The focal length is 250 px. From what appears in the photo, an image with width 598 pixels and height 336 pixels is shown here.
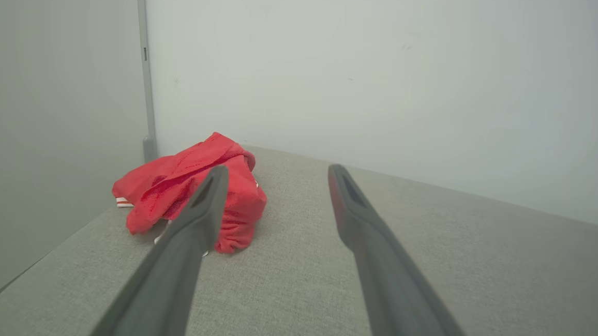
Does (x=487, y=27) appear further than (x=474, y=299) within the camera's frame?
Yes

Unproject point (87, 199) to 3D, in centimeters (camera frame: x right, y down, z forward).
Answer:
(-58.5, 8.9, 65.9)

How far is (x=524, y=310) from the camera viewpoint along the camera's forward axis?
26.4cm

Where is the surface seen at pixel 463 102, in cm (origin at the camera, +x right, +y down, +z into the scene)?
(38.8, -15.7, 59.7)

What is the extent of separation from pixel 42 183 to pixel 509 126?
3.596 ft

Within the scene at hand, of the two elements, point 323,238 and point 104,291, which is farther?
point 323,238

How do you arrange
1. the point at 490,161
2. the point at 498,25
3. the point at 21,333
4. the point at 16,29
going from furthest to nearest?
the point at 490,161 > the point at 498,25 > the point at 16,29 > the point at 21,333

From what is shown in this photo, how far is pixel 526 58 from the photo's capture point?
0.537 m

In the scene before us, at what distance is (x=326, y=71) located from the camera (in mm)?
632

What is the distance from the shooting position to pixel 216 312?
0.752 feet

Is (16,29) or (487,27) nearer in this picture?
(16,29)

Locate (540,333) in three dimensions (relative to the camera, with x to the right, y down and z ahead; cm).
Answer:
(23.3, 16.1, 24.4)

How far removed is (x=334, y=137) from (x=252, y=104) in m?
0.249

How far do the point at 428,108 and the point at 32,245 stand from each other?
3.282 feet

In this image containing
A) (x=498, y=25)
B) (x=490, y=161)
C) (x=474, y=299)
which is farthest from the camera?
(x=490, y=161)

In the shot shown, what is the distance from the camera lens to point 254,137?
2.448 feet

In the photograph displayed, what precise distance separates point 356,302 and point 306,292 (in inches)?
1.92

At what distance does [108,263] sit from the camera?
0.258 meters

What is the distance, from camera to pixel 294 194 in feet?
1.306

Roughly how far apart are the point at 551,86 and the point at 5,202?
1198 millimetres

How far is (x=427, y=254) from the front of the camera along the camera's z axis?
0.316 metres

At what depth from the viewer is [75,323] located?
207 millimetres

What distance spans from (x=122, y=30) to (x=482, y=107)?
3.032 ft
